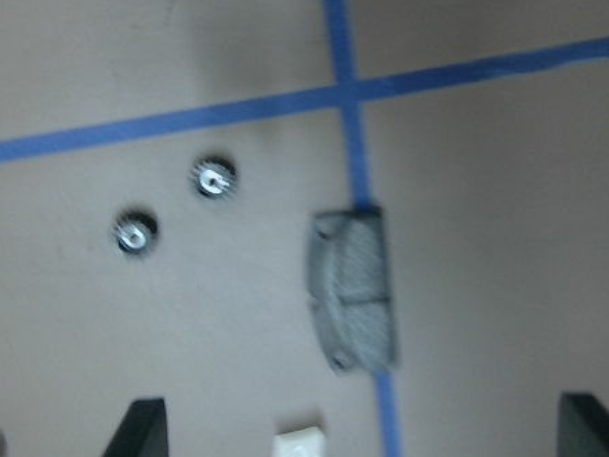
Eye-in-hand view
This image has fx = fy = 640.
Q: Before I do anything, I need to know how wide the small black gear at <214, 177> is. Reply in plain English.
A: The small black gear at <214, 177> is roughly 2.1 cm across.
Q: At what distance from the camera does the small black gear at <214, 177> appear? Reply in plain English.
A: The small black gear at <214, 177> appears at a camera distance of 29.9 cm.
